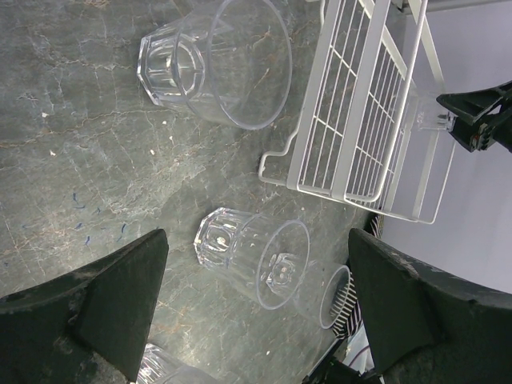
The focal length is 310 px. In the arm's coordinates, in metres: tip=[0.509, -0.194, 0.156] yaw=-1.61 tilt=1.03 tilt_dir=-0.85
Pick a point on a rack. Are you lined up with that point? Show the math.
Rack: at (350, 148)
Going straight down, the gripper lands at: (114, 188)
Offset right in the image ≈ 0.181 m
Offset up in the image ≈ 0.021 m
Image right, in the arm's axes = (cos(yaw), sin(yaw)) = (cos(-1.61), sin(-1.61)) = (-0.039, -0.999)
Image up, in the arm's axes = (-sin(yaw), cos(yaw)) = (0.999, -0.039)
Move = offset right * image right + offset up * image up = 0.181 * (-0.039, -0.999) + 0.021 * (0.999, -0.039) = (0.014, -0.182) m
Target = tip + move = (0.509, -0.194) + (0.014, -0.182) = (0.523, -0.376) m
Length of the move = sqrt(0.014^2 + (-0.182)^2) = 0.183 m
Lined up (within 0.02 m)? 0.183 >= 0.02, so no
